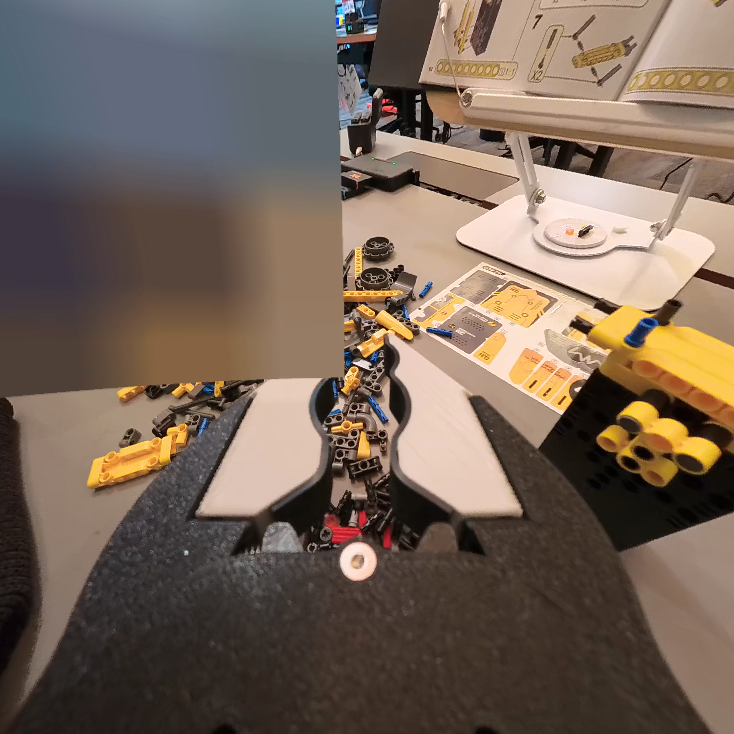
Estimate the real-world distance between the surface at 724,597 and the surface at 358,26. Give it in metres. Answer in JSON.
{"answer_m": 2.857}

Find the distance between the surface at 310,431 and the camera. Give it in metres. Answer in JSON.
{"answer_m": 0.083}

Is distance camera to the surface at 397,726 smaller than 0.017 metres? Answer in JSON.
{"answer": false}

Depth to the surface at 242,494, please. Give it in metres. Answer in JSON.
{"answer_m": 0.067}

How far off is the surface at 310,431 from the surface at 242,494? Give it in metres. Answer in JSON.
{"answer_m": 0.022}

how far between the surface at 40,439 and the surface at 397,726
Give it in metres. Answer in JSON.
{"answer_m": 0.349}

what depth is the surface at 724,597 at
Give it in metres. Answer in JSON.
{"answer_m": 0.150}

